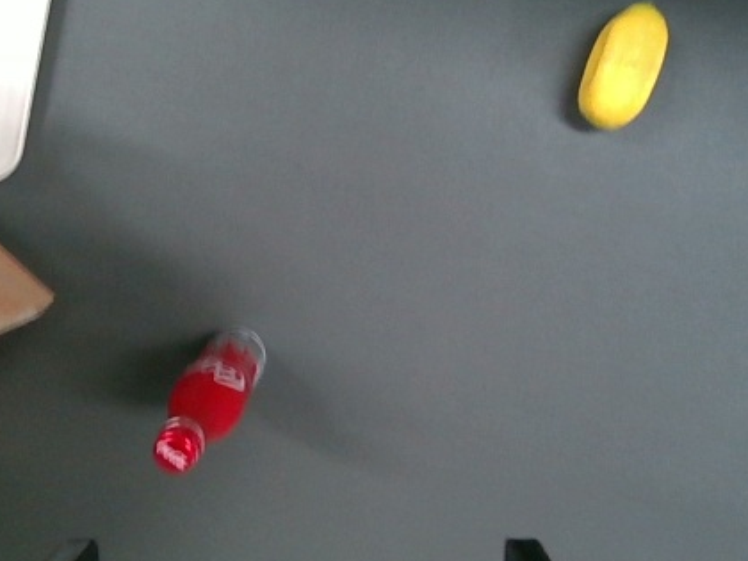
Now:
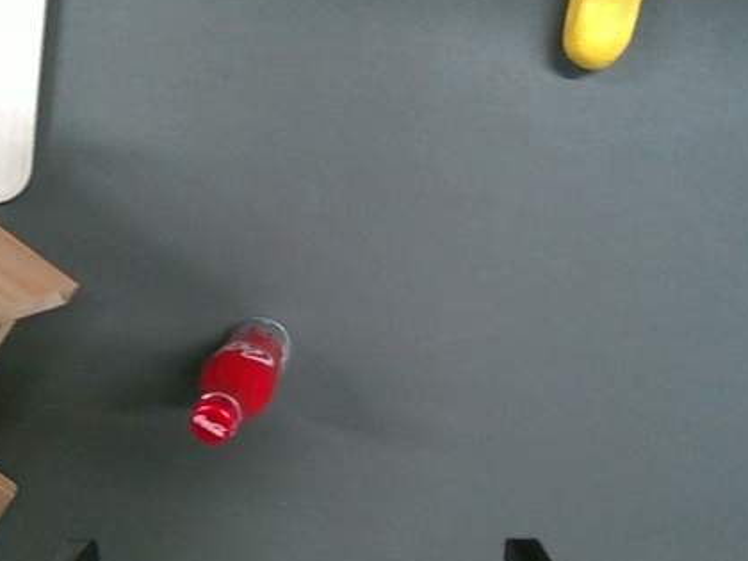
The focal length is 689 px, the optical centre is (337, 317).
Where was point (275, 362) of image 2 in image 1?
[246, 383]
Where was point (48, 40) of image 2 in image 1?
[53, 21]
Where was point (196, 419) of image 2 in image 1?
[159, 447]
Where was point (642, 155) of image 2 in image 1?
[639, 217]
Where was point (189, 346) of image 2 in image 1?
[164, 347]
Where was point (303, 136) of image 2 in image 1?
[303, 154]
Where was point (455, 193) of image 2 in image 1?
[448, 230]
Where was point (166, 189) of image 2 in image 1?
[158, 189]
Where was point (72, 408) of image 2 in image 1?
[40, 393]
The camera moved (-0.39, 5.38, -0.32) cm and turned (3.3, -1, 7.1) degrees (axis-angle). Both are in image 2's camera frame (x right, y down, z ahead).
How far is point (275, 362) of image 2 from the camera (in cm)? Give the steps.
Same point in image 1: (246, 383)
Lens distortion: small
Corrected for the turn = (246, 383) rotated by (-3.3, 1, -7.1) degrees = (269, 433)
Parallax in y = 433 - 362 = 71 px
Pixels from centre = 433 - 317 = 116 px
Depth = (focal length * move down - pixels from centre * move ahead) / parallax = (689 * 5.38 - 116 * (-0.32)) / 71 = (3706.82 - (-37.12)) / 71 = 3743.94 / 71 = 52.7 cm
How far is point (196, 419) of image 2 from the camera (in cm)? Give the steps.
Same point in image 1: (159, 447)
Lens distortion: small
Corrected for the turn = (159, 447) rotated by (-3.3, 1, -7.1) degrees = (189, 508)
Parallax in y = 508 - 419 = 89 px
Pixels from centre = 508 - 317 = 191 px
Depth = (focal length * move down - pixels from centre * move ahead) / parallax = (689 * 5.38 - 191 * (-0.32)) / 89 = (3706.82 - (-61.12)) / 89 = 3767.94 / 89 = 42.3 cm
